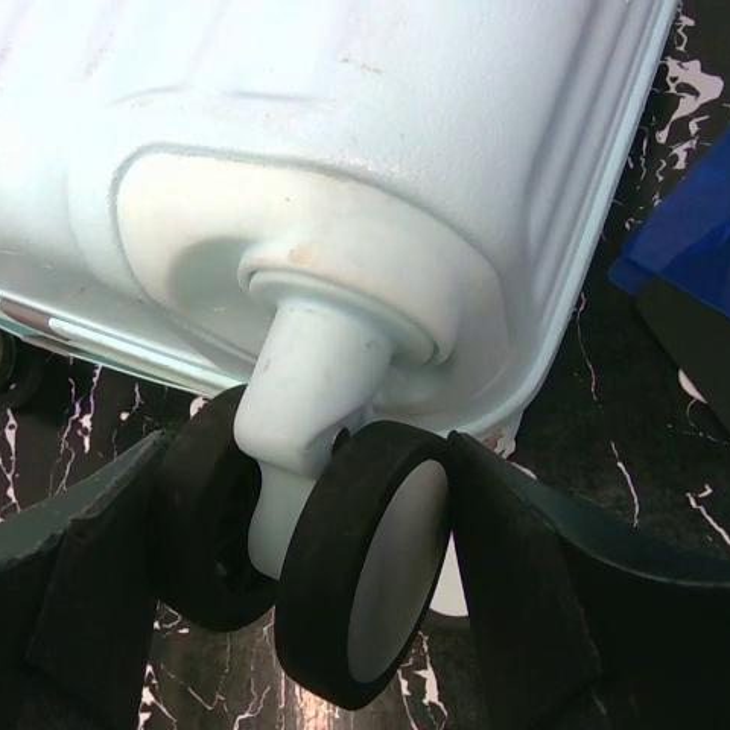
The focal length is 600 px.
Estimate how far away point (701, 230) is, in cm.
30.4
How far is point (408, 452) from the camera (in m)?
0.105
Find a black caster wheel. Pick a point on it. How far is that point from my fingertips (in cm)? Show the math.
Where the fingertips would meet: at (310, 449), depth ≈ 14.9 cm
Black caster wheel: at (367, 548), depth ≈ 9.5 cm
Ahead = object depth − fingertip depth = 9.5 − 14.9 = -5.4 cm
Right of the fingertips ≈ 1.0 cm
Down from the fingertips ≈ 0.9 cm
Distance = √(ahead² + right² + down²) = √((-5.4)² + 1.0² + 0.9²) = 5.6 cm
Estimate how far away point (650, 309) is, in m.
0.300
